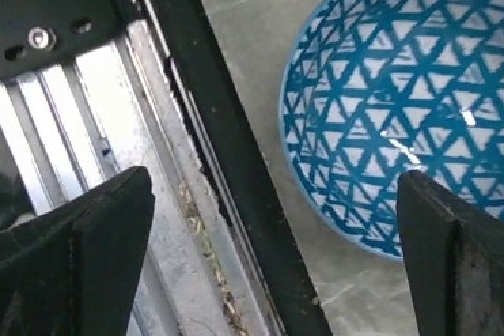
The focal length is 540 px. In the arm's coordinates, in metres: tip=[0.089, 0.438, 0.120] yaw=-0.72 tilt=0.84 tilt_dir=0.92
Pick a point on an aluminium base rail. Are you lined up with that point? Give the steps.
Aluminium base rail: pixel (108, 159)
Where the gripper would land if lowered vertically: (296, 151)
Error right in the image ≈ -0.099 m
Error up in the image ≈ -0.012 m
Image right, in the arm's axes = (cos(yaw), sin(yaw)) = (cos(-0.72), sin(-0.72)) = (0.752, -0.659)
Image up, in the arm's axes = (-sin(yaw), cos(yaw)) = (0.659, 0.752)
Move = error right × image right + error up × image up = -0.099 × (0.752, -0.659) + (-0.012) × (0.659, 0.752) = (-0.082, 0.056) m
Goal = tip + move = (0.089, 0.438) + (-0.082, 0.056) = (0.007, 0.494) m
Distance to move = √((-0.082)² + 0.056²) = 0.099 m
Lined up (within 0.02 m)? 0.099 ≥ 0.02, so no
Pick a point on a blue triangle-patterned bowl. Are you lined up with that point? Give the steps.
Blue triangle-patterned bowl: pixel (436, 102)
Where the gripper would land if lowered vertically: (296, 151)
Error right in the image ≈ 0.061 m
Error up in the image ≈ 0.019 m
Image right, in the arm's axes = (cos(yaw), sin(yaw)) = (cos(-0.72), sin(-0.72)) = (0.752, -0.659)
Image up, in the arm's axes = (-sin(yaw), cos(yaw)) = (0.659, 0.752)
Move = error right × image right + error up × image up = 0.061 × (0.752, -0.659) + 0.019 × (0.659, 0.752) = (0.058, -0.026) m
Goal = tip + move = (0.089, 0.438) + (0.058, -0.026) = (0.147, 0.412) m
Distance to move = √(0.058² + (-0.026)²) = 0.064 m
Lined up (within 0.02 m)? 0.064 ≥ 0.02, so no
